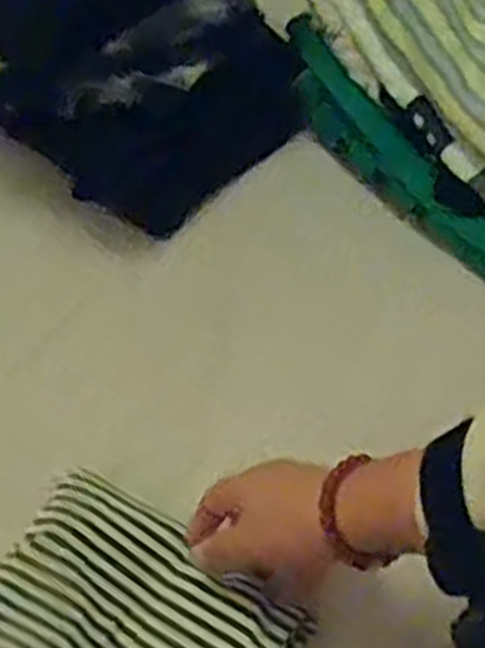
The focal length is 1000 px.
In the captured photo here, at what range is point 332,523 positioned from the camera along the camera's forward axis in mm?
473

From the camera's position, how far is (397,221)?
0.726 meters

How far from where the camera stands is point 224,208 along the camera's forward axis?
2.510 feet

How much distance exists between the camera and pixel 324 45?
74.9 centimetres

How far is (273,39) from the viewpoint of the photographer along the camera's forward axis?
0.751 m

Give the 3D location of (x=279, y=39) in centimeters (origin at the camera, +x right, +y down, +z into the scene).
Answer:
(2.9, -21.8, 75.6)

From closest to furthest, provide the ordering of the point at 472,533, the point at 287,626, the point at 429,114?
the point at 472,533, the point at 287,626, the point at 429,114

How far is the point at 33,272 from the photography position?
72.2cm

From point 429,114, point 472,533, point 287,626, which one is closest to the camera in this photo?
point 472,533

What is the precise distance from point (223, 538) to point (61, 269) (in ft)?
0.922

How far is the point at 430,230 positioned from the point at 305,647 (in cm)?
30.6

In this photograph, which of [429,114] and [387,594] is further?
[429,114]

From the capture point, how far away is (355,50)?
2.414 ft

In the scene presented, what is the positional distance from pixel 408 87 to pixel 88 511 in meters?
0.366

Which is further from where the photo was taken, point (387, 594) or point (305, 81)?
point (305, 81)

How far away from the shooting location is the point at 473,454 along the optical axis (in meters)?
0.429

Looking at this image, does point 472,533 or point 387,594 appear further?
point 387,594

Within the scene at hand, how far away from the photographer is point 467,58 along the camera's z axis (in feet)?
2.238

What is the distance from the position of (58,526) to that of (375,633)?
7.51 inches

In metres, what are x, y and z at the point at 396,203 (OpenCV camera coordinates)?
(0.113, -0.088, 0.723)

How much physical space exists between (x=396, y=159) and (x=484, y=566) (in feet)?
1.227

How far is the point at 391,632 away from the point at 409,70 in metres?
0.382

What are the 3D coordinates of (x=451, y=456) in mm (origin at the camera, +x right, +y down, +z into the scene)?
(93, 58, 443)
